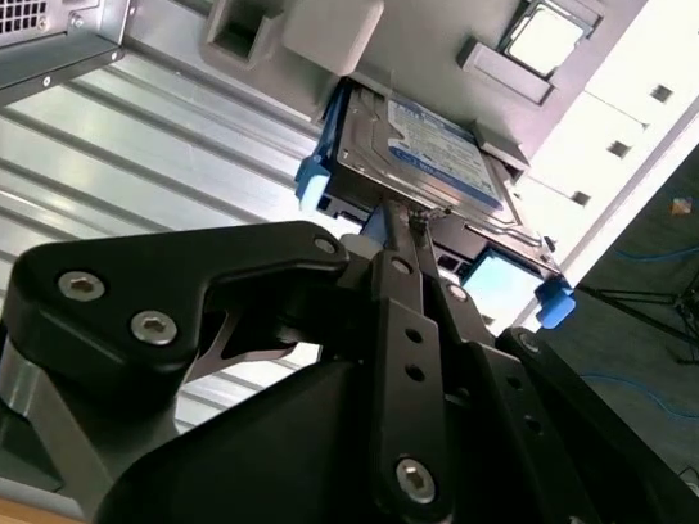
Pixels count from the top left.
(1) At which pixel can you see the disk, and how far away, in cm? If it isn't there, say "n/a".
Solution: (428,152), 24 cm
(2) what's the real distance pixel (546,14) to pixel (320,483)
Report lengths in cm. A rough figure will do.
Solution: 29 cm.
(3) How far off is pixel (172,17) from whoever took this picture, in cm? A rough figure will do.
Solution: 30 cm.
